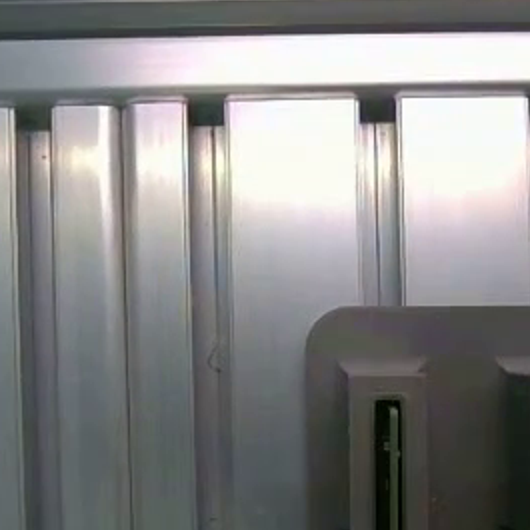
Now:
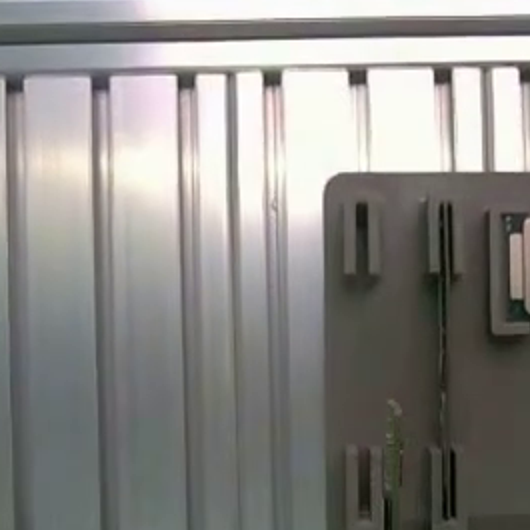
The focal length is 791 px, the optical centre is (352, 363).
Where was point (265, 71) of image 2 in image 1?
[192, 97]
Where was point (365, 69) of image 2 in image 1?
[393, 94]
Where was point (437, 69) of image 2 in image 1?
out of view
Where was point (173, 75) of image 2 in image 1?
[7, 106]
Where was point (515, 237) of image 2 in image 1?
out of view
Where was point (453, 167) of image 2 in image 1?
out of view
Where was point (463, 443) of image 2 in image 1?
out of view
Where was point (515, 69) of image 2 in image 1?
out of view
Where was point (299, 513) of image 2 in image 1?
out of view
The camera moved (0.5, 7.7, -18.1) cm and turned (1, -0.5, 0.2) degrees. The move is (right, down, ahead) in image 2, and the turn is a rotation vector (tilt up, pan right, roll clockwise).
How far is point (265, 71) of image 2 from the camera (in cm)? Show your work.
Match in image 1: (192, 97)
Lens distortion: small
Without the rotation = (192, 97) rotated by (-1, 0.5, -0.2) degrees = (199, 113)
Parallax in x = 199 − 265 = -66 px
Pixels from centre = 199 − 352 = -153 px
Depth = (focal length × move right − pixels from centre × move ahead) / parallax = (791 × 0.5 − (-153) × (-18.1)) / (-66) = (395.5 − 2769.3) / (-66) = -2373.8 / (-66) = 36.0 cm
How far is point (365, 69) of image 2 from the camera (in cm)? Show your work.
Match in image 1: (393, 94)
Lens distortion: small
Without the rotation = (393, 94) rotated by (-1, 0.5, -0.2) degrees = (399, 109)
Parallax in y = 109 − 69 = 40 px
Pixels from centre = 109 − 363 = -254 px
Depth = (focal length × move down − pixels from centre × move ahead) / parallax = (791 × 7.7 − (-254) × (-18.1)) / 40 = (6090.7 − 4597.4) / 40 = 1493.3 / 40 = 37.3 cm
